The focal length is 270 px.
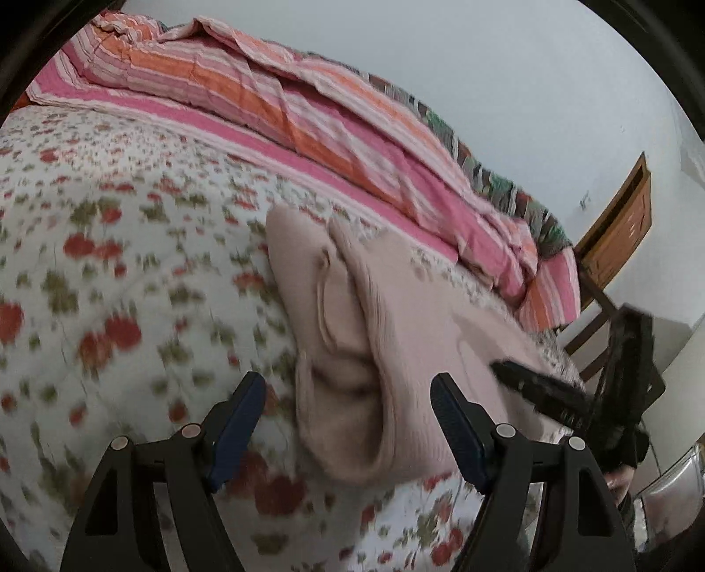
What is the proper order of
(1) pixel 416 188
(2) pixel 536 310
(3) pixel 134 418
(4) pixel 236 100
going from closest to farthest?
(3) pixel 134 418 → (4) pixel 236 100 → (1) pixel 416 188 → (2) pixel 536 310

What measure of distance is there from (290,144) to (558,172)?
969 millimetres

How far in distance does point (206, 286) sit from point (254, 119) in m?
0.385

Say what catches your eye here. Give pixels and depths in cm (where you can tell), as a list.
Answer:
- wooden cabinet (626,229)
- garment (375,343): 12.6 cm

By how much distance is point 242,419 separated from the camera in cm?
8.4

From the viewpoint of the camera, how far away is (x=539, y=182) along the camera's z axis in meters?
0.725

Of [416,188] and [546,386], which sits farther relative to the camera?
[416,188]

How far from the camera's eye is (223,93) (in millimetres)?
308

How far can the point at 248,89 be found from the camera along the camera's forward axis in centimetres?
31.4

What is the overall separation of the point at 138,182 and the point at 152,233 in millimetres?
76

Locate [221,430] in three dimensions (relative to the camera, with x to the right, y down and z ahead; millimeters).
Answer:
(-39, 38, 70)

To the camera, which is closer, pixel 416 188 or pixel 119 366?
pixel 119 366

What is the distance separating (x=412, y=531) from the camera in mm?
116

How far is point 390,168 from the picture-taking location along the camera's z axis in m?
0.457

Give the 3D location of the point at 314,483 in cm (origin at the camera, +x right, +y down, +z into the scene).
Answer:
(-1.6, 8.1, 10.4)

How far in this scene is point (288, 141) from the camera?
1.300 feet

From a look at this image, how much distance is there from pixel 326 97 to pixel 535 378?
1.621 feet

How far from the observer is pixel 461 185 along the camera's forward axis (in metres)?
0.520
